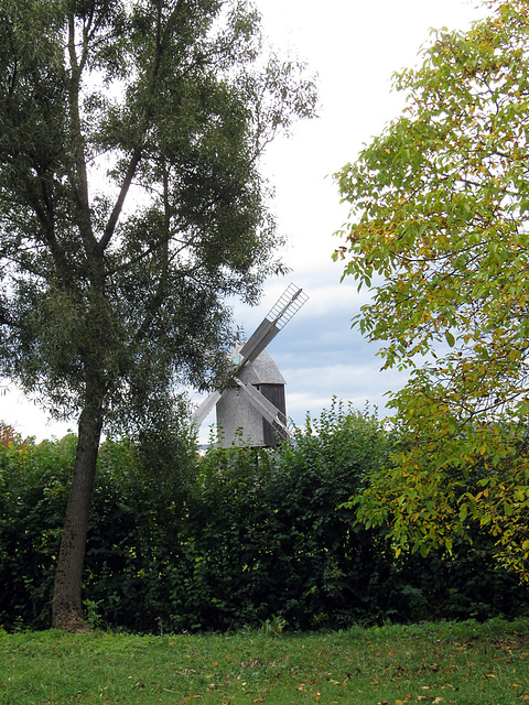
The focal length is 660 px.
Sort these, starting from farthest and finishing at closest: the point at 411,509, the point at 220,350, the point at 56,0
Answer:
1. the point at 220,350
2. the point at 56,0
3. the point at 411,509

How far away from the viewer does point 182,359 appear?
11.6 meters

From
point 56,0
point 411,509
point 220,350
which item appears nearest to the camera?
point 411,509

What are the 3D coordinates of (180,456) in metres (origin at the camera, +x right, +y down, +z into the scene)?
(-1.45, 1.79, 11.26)

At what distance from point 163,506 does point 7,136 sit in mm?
6706

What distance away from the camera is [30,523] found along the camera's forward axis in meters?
12.0

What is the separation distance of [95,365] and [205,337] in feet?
8.30

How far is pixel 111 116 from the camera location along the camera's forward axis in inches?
442

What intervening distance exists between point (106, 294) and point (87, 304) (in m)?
0.89

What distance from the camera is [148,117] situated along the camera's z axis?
10.9 metres

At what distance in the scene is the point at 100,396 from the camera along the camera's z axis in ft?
32.1

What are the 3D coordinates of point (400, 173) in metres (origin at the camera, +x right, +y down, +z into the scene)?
(1.48, -1.94, 7.12)

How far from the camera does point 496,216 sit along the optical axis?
6996mm

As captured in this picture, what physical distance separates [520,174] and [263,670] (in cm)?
628

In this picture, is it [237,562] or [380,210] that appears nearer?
[380,210]

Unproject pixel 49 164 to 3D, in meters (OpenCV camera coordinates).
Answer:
(-3.40, -2.97, 10.36)

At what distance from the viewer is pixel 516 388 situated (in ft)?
24.4

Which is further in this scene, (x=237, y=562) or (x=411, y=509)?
(x=237, y=562)

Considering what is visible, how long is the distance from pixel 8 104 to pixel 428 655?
967 centimetres

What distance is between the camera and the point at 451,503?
1023cm

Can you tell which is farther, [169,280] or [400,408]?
[169,280]

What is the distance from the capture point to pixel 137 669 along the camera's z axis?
8008 millimetres

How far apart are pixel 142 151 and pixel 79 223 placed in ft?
5.31
